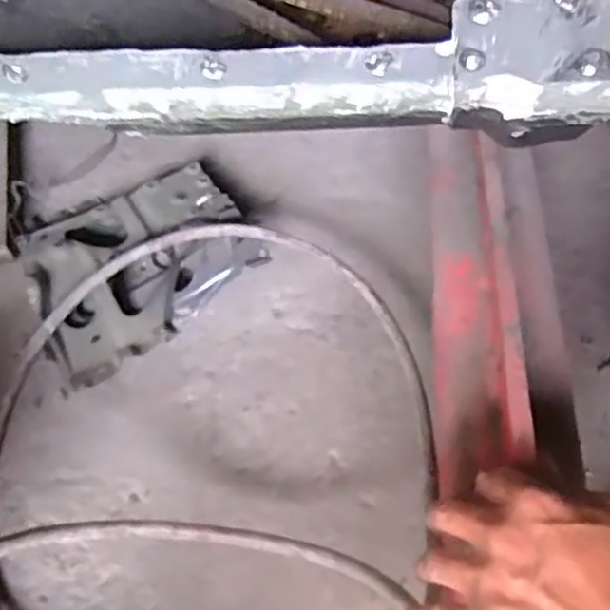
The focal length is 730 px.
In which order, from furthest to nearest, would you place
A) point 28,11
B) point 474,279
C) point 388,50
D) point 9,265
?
point 9,265, point 474,279, point 28,11, point 388,50

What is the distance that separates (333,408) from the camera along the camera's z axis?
76.7 centimetres

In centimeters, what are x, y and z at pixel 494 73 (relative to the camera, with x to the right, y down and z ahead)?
(6.4, -7.8, 23.4)

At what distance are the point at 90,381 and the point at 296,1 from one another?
56.1cm

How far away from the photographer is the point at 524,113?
0.246m

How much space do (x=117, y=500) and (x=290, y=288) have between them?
0.288 metres

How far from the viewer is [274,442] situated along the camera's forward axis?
75.0 cm

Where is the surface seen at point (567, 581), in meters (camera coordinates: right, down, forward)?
(0.133, 0.139, 0.367)

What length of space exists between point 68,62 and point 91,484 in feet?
1.879

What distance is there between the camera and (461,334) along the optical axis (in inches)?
21.81

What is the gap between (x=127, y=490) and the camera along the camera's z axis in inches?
29.23

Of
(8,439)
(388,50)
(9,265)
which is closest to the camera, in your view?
(388,50)

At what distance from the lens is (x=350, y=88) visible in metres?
0.244

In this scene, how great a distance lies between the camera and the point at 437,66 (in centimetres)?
23.3

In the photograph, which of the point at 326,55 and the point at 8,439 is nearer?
the point at 326,55

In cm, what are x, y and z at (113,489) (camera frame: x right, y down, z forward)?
(-18.3, 17.7, 74.3)

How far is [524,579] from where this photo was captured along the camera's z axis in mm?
379

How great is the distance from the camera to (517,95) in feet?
0.786

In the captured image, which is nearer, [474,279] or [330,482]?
[474,279]

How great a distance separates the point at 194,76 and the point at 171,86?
1.1 cm

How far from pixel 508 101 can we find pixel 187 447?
22.85 inches

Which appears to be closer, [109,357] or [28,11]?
[28,11]

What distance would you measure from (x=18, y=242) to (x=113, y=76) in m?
0.689
